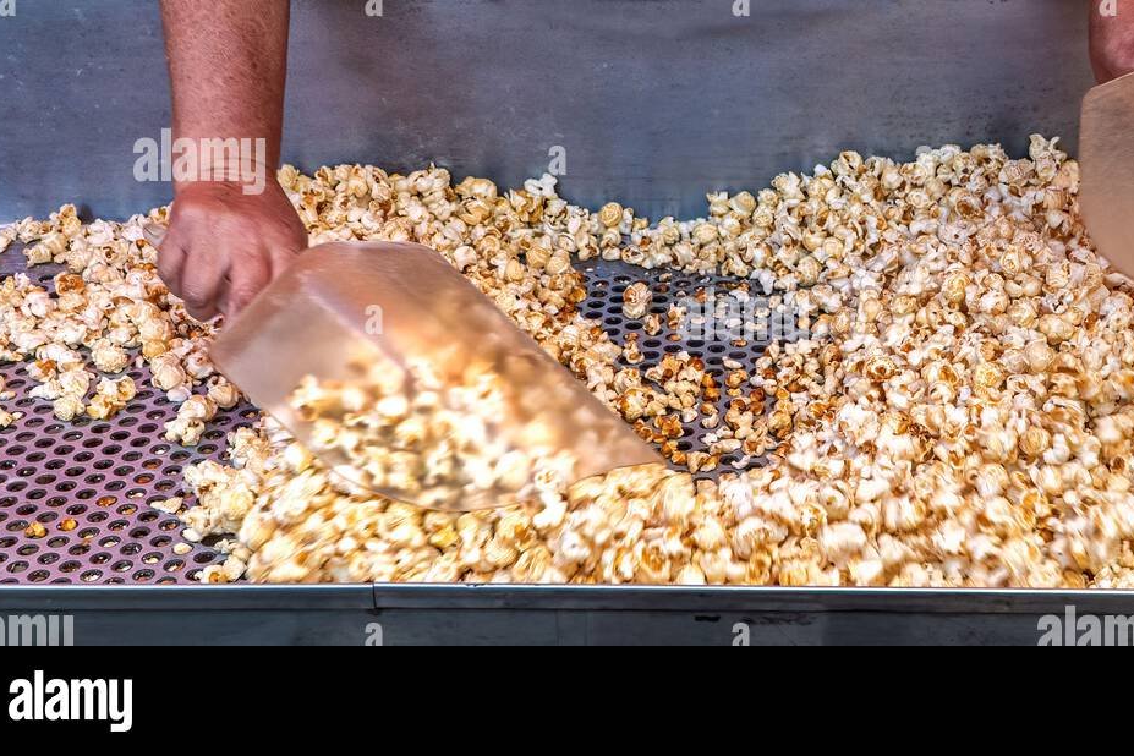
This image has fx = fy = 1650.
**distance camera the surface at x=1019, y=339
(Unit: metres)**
1.194

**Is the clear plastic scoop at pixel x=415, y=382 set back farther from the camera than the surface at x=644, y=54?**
no

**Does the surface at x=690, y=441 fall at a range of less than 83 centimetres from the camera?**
no

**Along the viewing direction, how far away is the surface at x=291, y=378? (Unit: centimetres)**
103.6

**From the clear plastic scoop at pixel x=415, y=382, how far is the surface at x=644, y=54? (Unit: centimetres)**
44.9

